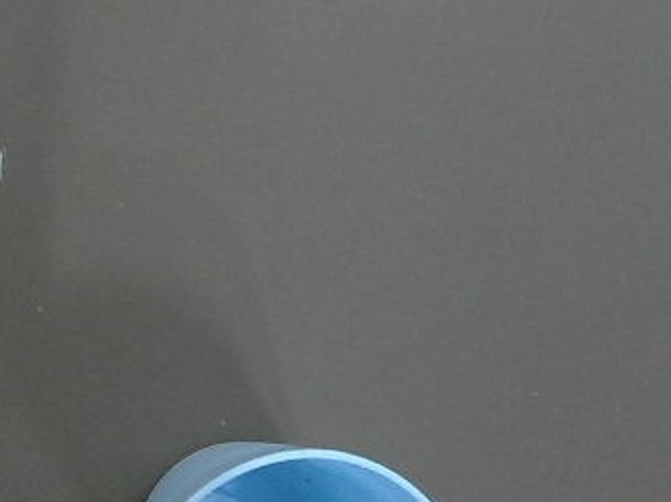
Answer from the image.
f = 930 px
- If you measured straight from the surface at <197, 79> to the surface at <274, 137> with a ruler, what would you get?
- Going straight from the surface at <197, 79> to the surface at <274, 137> covers 2.9 cm.
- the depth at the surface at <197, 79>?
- Looking through the camera, the surface at <197, 79> is about 27.6 cm away.
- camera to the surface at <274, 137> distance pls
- As far as I can tell, the surface at <274, 137> is 28.2 cm from the camera.
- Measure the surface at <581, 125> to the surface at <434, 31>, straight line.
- The segment joining the surface at <581, 125> and the surface at <434, 31> has a length of 5.7 cm.
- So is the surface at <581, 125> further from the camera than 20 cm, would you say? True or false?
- True.
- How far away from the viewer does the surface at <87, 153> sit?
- The camera sees the surface at <87, 153> at a depth of 26.5 cm.
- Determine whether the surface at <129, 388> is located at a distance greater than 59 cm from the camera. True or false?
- False.
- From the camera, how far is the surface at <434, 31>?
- The surface at <434, 31> is at a depth of 29.9 cm.
